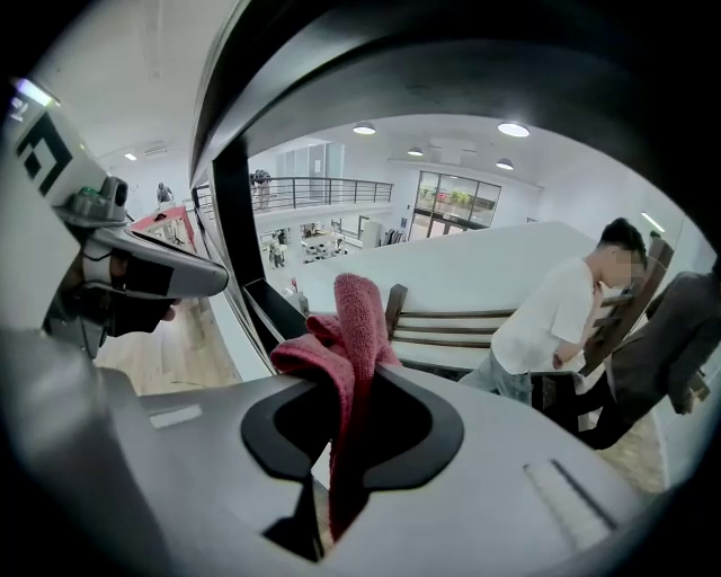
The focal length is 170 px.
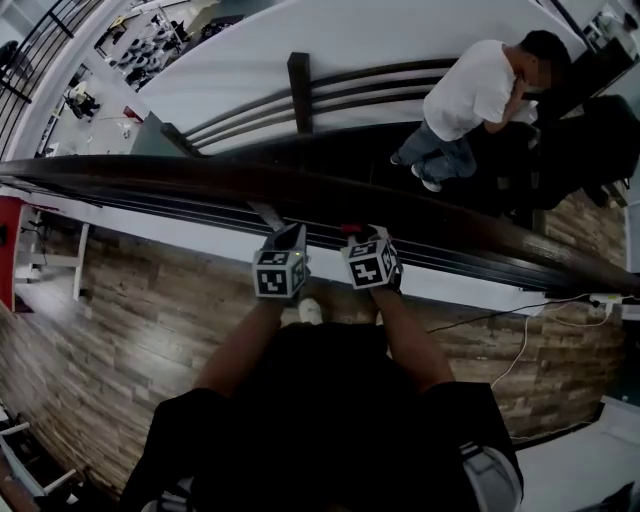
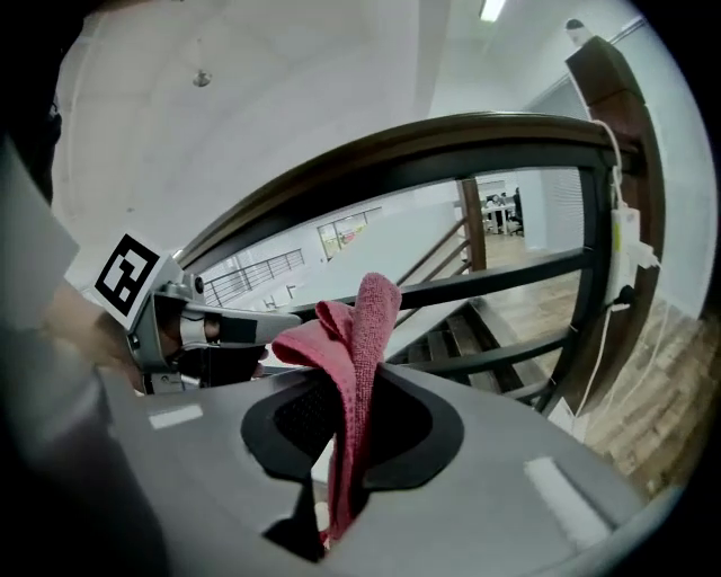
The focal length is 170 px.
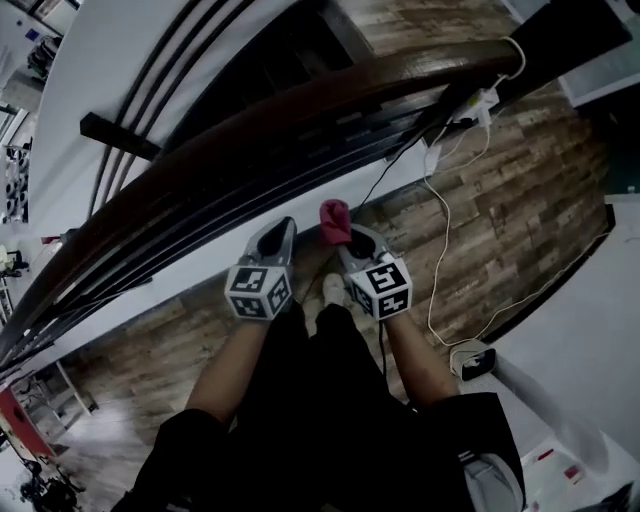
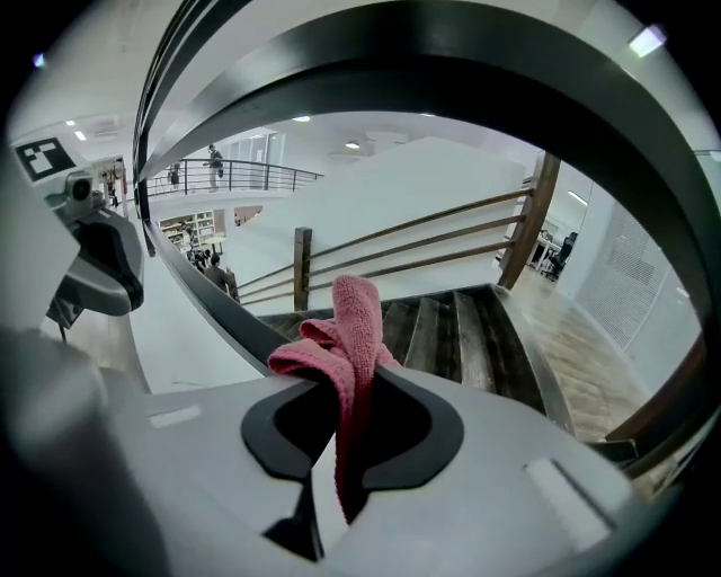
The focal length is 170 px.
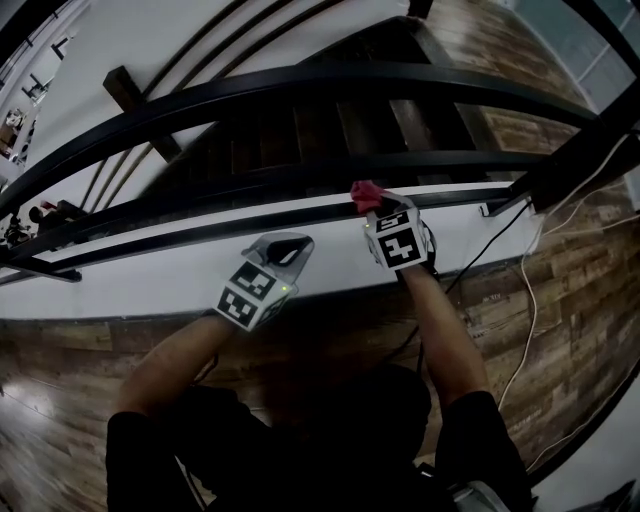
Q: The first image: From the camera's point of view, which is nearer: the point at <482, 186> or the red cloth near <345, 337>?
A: red cloth near <345, 337>
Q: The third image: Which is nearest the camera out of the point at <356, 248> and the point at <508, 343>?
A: point at <508, 343>
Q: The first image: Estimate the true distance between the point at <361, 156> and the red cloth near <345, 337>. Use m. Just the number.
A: 6.58
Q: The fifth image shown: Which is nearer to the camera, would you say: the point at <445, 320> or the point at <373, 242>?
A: point at <445, 320>
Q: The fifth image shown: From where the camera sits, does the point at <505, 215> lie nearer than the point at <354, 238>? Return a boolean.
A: True
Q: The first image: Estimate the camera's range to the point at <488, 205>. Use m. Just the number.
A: 4.82
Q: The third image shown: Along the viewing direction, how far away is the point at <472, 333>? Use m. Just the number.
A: 1.20
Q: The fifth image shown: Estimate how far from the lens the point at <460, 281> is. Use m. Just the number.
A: 1.17
